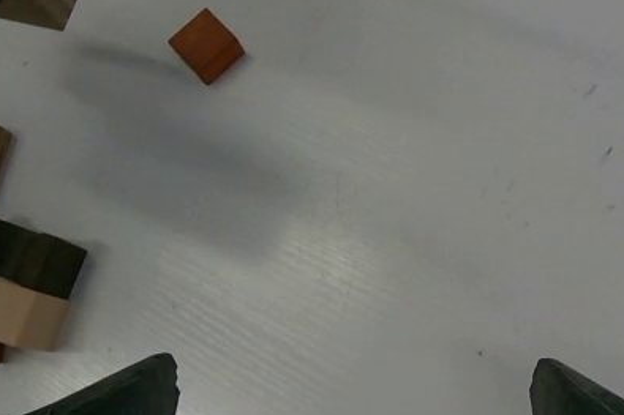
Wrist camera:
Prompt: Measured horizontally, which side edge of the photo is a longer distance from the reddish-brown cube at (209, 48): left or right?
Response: Right

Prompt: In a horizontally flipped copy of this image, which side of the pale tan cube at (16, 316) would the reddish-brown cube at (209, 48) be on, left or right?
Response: Left

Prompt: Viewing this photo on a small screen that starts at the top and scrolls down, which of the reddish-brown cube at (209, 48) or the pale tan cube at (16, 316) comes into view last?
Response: The pale tan cube

